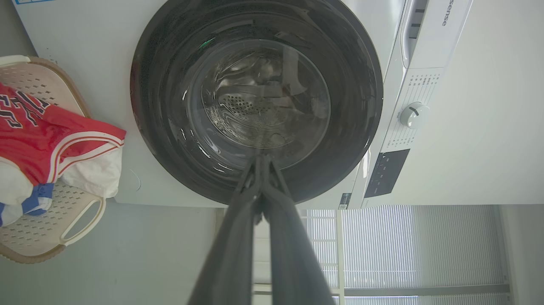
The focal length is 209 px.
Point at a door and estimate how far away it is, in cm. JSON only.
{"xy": [169, 63], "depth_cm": 37.8}
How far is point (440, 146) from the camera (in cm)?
51.3
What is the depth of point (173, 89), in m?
0.41
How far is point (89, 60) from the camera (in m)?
0.41
